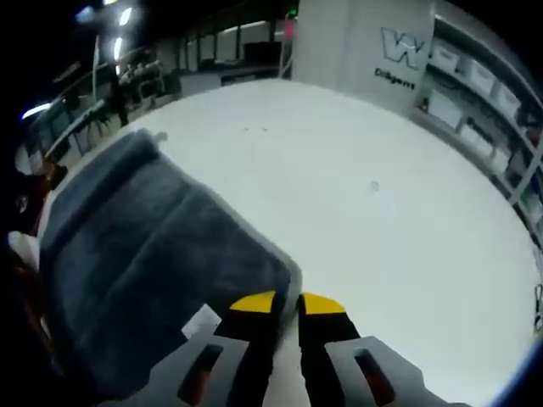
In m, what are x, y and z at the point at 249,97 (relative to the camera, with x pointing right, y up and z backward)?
(-0.099, 0.340, -0.453)

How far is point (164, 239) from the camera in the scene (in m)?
0.136

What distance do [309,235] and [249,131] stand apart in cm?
22.4

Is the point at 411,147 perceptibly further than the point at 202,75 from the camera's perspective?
No

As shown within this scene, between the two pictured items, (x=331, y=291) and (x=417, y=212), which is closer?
(x=331, y=291)

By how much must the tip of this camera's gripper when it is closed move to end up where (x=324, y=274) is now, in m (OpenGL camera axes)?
(0.021, 0.006, -0.006)

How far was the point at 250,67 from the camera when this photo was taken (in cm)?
166.7

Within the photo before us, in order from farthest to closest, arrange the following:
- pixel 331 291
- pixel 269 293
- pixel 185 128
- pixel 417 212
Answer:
pixel 185 128 → pixel 417 212 → pixel 331 291 → pixel 269 293

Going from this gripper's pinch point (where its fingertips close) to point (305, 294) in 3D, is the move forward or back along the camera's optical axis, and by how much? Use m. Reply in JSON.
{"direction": "back", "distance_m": 0.023}

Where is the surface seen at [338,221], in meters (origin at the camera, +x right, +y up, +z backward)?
(0.054, -0.010, -0.169)

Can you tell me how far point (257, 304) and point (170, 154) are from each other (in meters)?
0.261

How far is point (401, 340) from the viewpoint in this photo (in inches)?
3.64

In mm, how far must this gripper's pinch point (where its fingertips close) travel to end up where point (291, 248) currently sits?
32

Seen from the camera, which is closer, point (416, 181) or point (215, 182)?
point (215, 182)

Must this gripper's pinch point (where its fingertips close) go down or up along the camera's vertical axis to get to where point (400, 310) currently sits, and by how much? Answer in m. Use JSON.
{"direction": "down", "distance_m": 0.028}

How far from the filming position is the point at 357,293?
0.123m

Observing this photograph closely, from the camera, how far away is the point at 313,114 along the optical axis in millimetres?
367

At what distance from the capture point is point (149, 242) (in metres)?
0.132

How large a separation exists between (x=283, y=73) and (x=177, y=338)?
2740 millimetres

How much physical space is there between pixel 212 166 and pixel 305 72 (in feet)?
8.151

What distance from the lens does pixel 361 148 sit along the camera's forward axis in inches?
10.85

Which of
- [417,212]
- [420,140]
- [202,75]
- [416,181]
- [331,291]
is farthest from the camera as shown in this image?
[202,75]

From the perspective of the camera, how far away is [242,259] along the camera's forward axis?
13.6cm

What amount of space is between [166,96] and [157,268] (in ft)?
14.567

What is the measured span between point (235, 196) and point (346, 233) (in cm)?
11.7

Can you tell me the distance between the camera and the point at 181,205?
0.536ft

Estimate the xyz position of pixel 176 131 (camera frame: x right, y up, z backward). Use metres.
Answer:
(-0.216, 0.163, -0.294)
